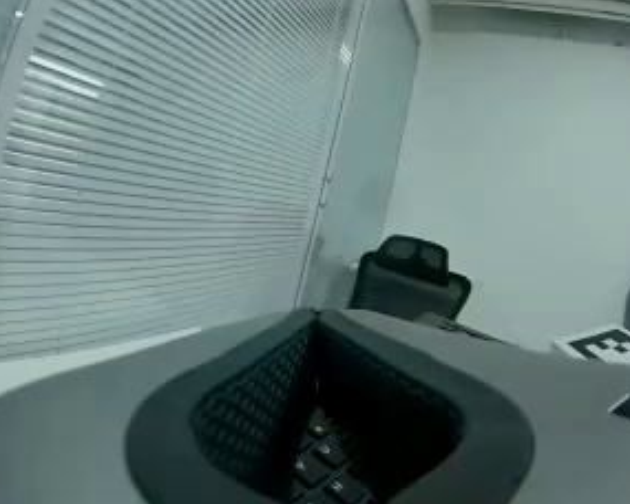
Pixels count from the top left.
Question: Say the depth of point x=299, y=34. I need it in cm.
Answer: About 84.7 cm

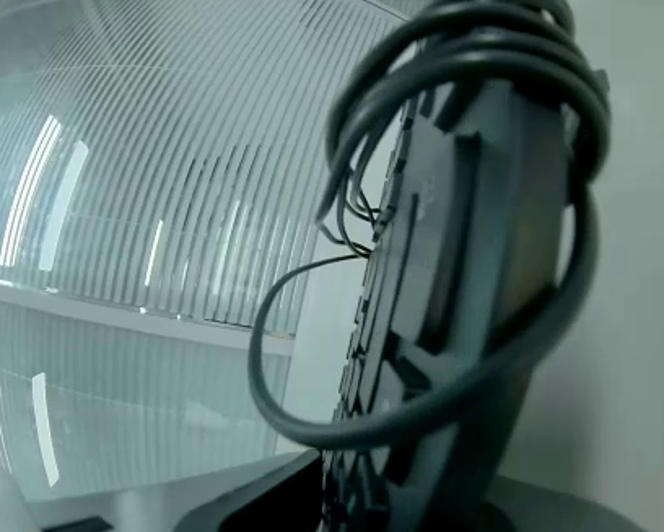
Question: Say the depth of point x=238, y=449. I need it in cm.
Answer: About 39.1 cm

